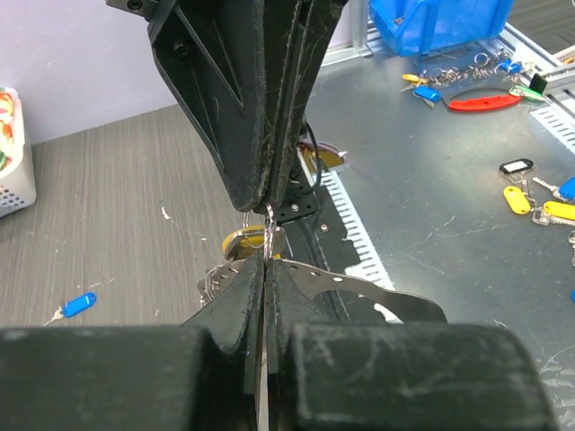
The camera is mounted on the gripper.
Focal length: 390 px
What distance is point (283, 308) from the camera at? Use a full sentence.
From the look of it, point (283, 308) is 9.2 centimetres from the camera.
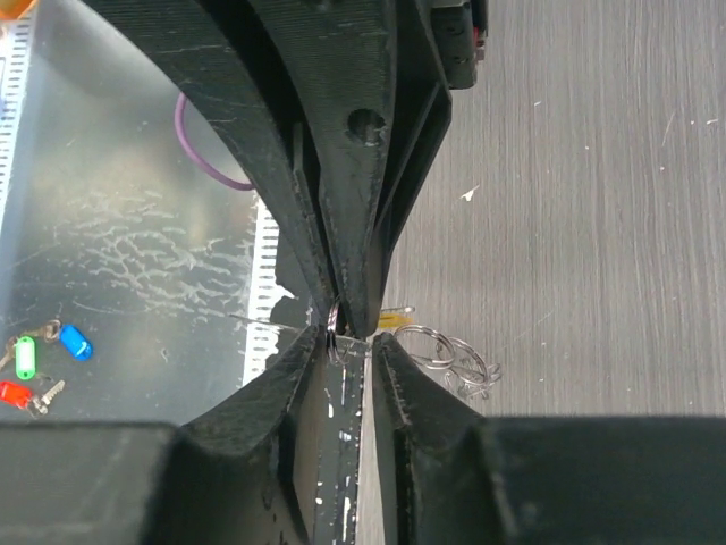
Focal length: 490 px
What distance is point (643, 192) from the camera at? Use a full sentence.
From the look of it, point (643, 192) is 48.4 centimetres from the camera.
